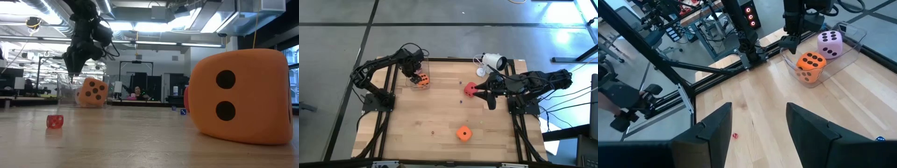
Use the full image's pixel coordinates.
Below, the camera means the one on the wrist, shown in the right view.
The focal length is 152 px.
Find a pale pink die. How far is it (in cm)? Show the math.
Location: (830, 44)
Opposite edges: (830, 31), (830, 58)
Apparent size = 58 - 31 = 27 px
True size: about 10.8 cm
Distance = focal length * true size / apparent size = 152 * 10.8 / 27 = 60.8 cm
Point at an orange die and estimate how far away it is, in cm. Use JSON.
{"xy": [811, 65], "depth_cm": 50.6}
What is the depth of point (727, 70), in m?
0.737
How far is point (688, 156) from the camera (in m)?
0.043
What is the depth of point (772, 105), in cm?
56.4
